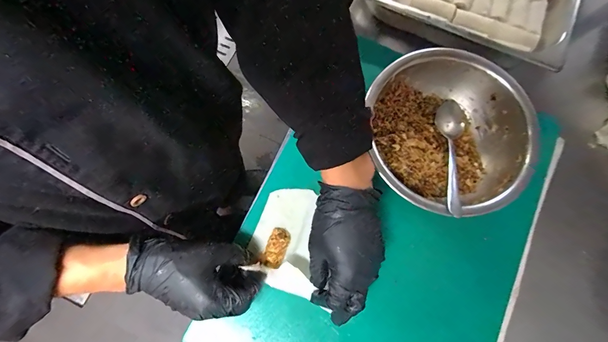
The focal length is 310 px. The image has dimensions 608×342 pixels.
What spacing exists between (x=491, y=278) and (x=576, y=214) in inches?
9.36

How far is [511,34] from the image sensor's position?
504 mm

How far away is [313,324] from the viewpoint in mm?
379

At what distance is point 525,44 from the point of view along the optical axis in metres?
0.503

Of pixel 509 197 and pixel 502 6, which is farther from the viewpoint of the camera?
pixel 502 6

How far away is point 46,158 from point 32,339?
1267 mm

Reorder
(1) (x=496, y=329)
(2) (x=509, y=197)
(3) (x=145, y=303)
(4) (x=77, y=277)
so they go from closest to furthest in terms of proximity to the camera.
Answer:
(4) (x=77, y=277), (2) (x=509, y=197), (1) (x=496, y=329), (3) (x=145, y=303)

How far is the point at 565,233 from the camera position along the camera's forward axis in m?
0.541

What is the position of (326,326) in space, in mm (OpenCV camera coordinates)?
(28, 189, 381)

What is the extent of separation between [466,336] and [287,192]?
0.296 m

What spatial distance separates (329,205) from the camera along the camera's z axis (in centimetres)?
31.7

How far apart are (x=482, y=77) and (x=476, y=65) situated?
0.019m

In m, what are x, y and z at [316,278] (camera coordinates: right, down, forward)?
(0.014, 0.119, 0.347)

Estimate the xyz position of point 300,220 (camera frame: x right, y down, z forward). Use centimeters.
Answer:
(-0.5, 6.5, 41.6)

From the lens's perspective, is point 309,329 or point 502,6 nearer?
point 309,329

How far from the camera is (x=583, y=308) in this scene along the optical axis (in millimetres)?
534

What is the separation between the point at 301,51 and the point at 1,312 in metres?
0.355

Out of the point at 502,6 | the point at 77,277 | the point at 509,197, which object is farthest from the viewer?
the point at 502,6

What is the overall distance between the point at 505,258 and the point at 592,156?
240mm

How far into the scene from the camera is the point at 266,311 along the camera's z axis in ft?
1.252

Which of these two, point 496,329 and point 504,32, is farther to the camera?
point 504,32

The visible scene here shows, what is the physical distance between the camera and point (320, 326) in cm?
38.0

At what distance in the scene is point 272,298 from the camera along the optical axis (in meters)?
0.383
